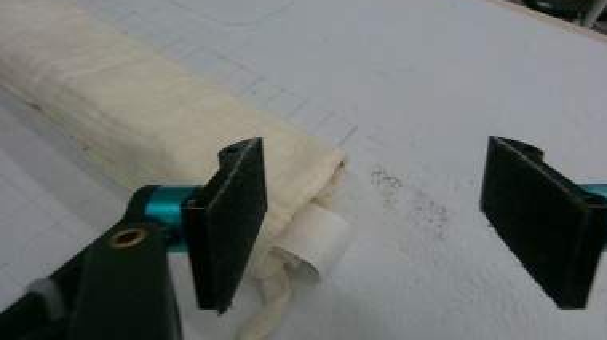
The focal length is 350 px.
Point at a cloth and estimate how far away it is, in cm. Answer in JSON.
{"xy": [149, 120], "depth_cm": 16.5}
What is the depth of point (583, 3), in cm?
189.1
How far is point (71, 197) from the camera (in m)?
0.169
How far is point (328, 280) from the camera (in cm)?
15.6
